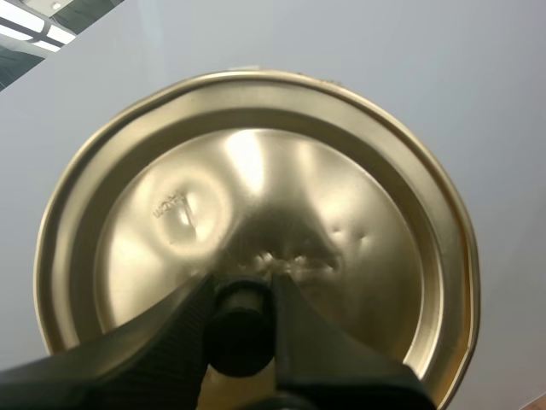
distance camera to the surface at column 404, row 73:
0.344 metres
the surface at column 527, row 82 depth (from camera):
0.367 metres
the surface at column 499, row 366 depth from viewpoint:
0.510 metres
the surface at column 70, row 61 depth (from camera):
0.357 metres
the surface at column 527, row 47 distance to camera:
0.354 metres
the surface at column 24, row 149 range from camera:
0.367 metres
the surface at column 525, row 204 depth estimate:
0.424 metres
